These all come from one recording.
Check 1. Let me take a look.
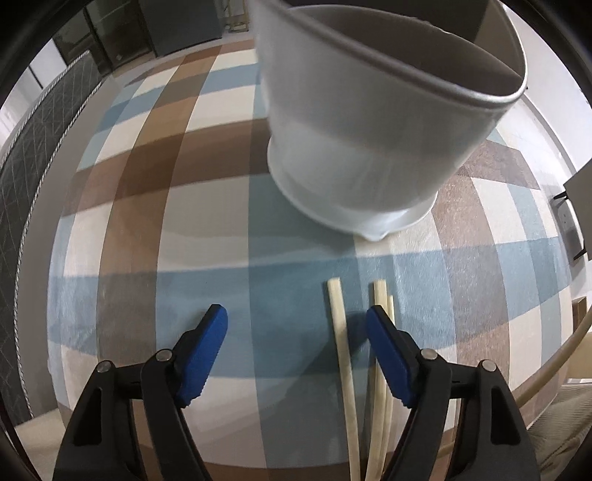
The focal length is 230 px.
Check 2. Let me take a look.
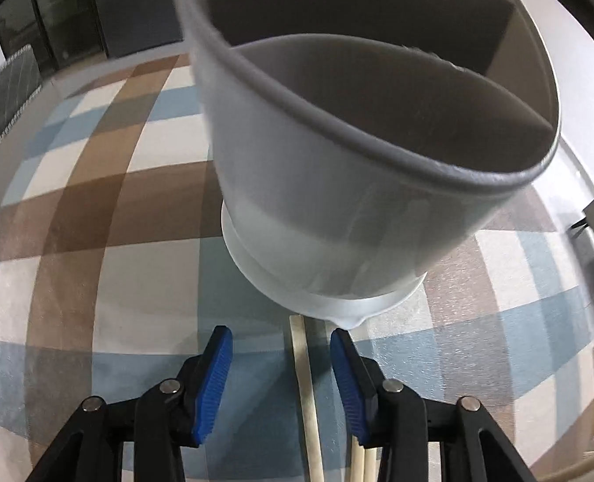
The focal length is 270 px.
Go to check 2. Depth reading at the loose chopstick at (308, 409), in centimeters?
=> 10.5
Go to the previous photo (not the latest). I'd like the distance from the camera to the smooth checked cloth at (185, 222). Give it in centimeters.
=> 13.8
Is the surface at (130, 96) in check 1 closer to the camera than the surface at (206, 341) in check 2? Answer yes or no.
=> no
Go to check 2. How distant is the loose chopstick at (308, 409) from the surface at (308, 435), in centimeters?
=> 1.3
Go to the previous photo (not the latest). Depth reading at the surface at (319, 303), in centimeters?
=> 12.2
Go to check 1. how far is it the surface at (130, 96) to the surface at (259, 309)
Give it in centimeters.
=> 35.2
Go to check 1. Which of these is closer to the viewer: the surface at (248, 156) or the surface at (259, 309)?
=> surface at (259, 309)
